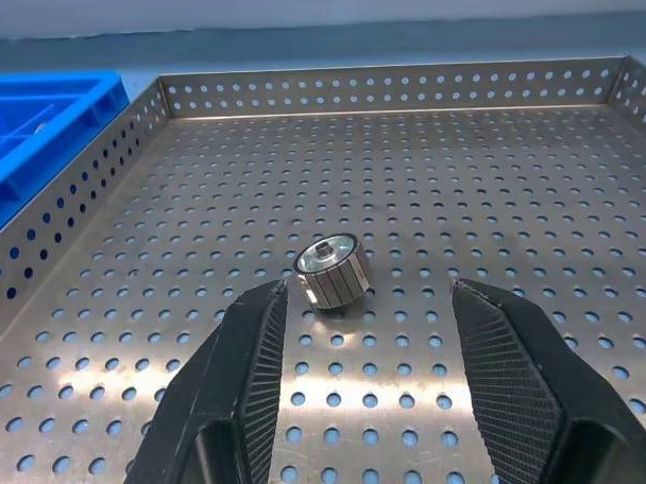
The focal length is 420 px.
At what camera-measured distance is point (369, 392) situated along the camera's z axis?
0.608 feet

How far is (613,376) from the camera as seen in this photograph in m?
0.182

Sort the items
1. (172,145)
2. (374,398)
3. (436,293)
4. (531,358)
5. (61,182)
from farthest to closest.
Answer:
(172,145) → (61,182) → (436,293) → (374,398) → (531,358)

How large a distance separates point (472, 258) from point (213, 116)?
0.298m

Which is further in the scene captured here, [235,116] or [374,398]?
[235,116]

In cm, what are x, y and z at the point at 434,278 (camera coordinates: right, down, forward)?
(6.1, 2.0, 23.4)

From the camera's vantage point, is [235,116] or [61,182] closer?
[61,182]

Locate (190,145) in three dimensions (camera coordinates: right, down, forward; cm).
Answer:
(-11.9, -8.7, 38.0)

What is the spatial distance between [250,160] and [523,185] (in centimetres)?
20.9

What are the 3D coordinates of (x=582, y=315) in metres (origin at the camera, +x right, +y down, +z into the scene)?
(0.128, 0.036, 0.207)

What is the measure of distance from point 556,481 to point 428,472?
0.359 ft

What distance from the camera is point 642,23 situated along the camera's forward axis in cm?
52.1

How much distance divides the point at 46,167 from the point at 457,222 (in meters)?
0.263

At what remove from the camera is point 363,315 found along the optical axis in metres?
0.219

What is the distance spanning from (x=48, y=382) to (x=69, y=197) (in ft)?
0.418

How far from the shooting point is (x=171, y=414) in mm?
61

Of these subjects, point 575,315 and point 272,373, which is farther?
point 575,315

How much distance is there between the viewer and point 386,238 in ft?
0.859

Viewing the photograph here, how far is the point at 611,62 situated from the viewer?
0.371m

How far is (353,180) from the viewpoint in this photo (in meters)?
0.314

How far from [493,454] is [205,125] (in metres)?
0.393

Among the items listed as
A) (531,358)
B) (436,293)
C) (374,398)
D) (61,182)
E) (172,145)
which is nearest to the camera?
(531,358)

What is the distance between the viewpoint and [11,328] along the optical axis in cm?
22.7
